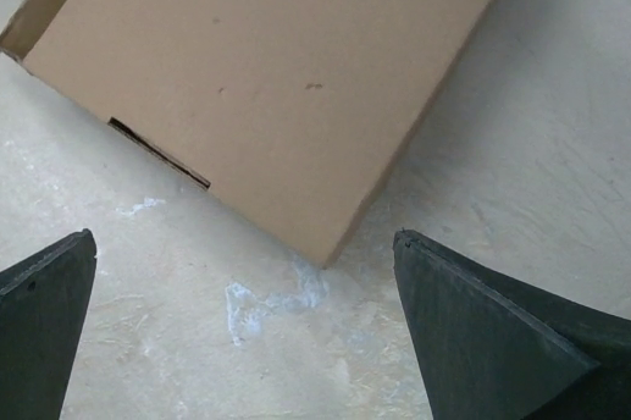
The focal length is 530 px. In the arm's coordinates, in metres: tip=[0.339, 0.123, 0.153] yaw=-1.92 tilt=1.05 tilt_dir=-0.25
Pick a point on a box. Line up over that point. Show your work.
Box: pixel (254, 5)
Spot straight below the gripper: (279, 238)
Gap right in the image ≈ -0.011 m
Gap up in the image ≈ 0.108 m
Image right, in the arm's axes = (cos(yaw), sin(yaw)) = (cos(-1.92), sin(-1.92)) = (-0.342, -0.940)
Image up, in the arm's axes = (-sin(yaw), cos(yaw)) = (0.940, -0.342)
Move = gap right * image right + gap up * image up = -0.011 * (-0.342, -0.940) + 0.108 * (0.940, -0.342) = (0.105, -0.027) m
New position = tip + move = (0.339, 0.123) + (0.105, -0.027) = (0.444, 0.096) m
Length of the move = sqrt(0.105^2 + (-0.027)^2) = 0.108 m
Lined up already (within 0.02 m)? 0.108 >= 0.02, so no
